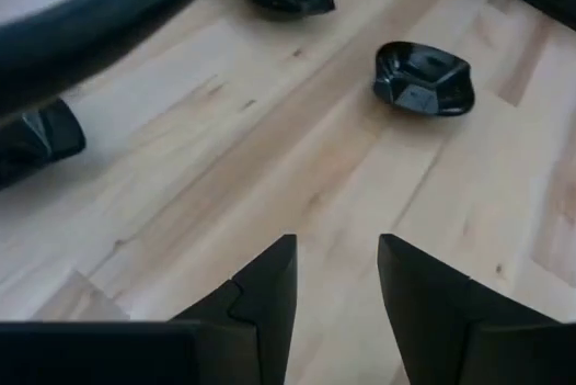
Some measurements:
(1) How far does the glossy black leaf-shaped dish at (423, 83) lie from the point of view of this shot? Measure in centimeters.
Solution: 29.6 cm
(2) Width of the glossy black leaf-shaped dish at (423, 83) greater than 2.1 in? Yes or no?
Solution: yes
